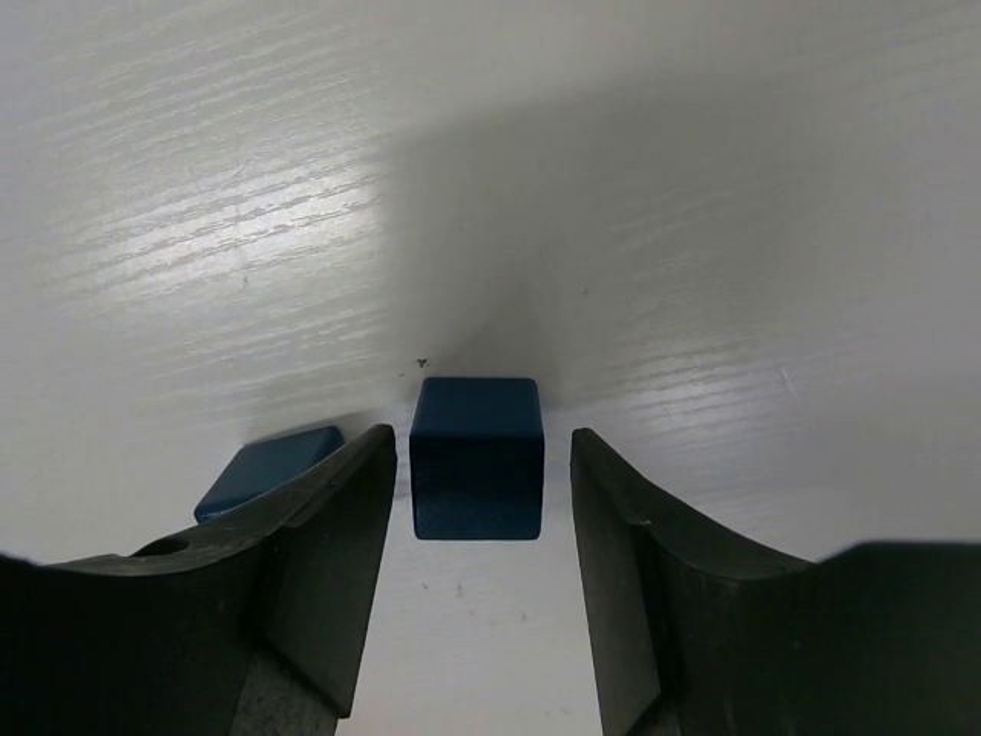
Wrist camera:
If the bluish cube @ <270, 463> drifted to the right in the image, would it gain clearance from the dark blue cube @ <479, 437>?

no

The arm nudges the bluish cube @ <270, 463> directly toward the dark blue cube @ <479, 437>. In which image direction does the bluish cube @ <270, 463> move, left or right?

right

